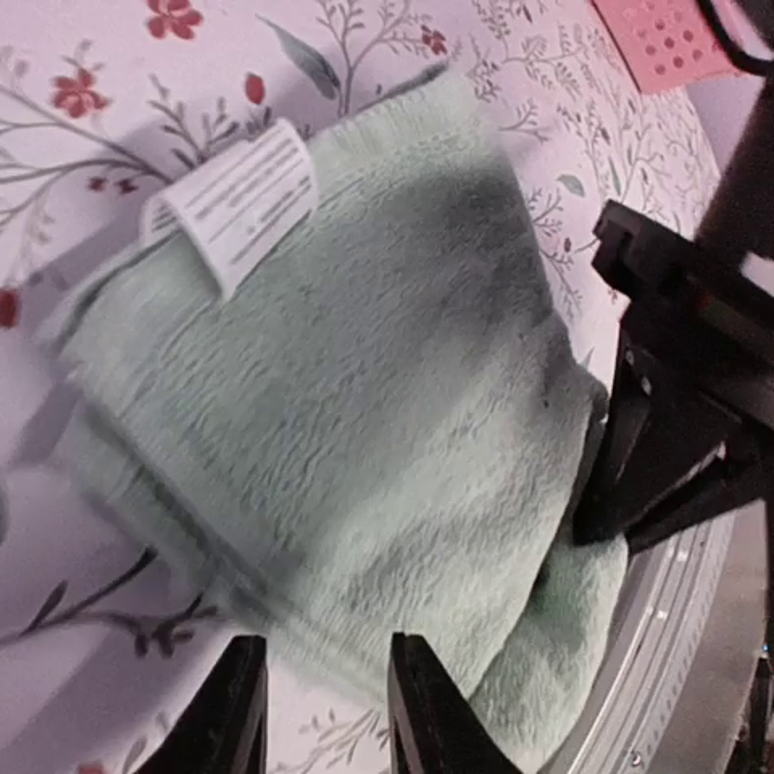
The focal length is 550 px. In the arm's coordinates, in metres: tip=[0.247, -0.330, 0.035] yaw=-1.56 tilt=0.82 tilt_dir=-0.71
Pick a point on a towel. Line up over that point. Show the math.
Towel: at (352, 439)
Where the gripper would land: (270, 627)
Error right in the image ≈ 0.018 m
Error up in the image ≈ 0.042 m
Image right, in the arm's axes = (cos(yaw), sin(yaw)) = (cos(-1.56), sin(-1.56)) = (0.011, -1.000)
Image up, in the arm's axes = (-sin(yaw), cos(yaw)) = (1.000, 0.011)
Move = error right * image right + error up * image up = 0.018 * (0.011, -1.000) + 0.042 * (1.000, 0.011) = (0.042, -0.018) m
Target = tip + move = (0.247, -0.330) + (0.042, -0.018) = (0.289, -0.348) m
Length of the move = sqrt(0.042^2 + (-0.018)^2) = 0.046 m
Already lined up (within 0.02 m)? 0.046 >= 0.02, so no
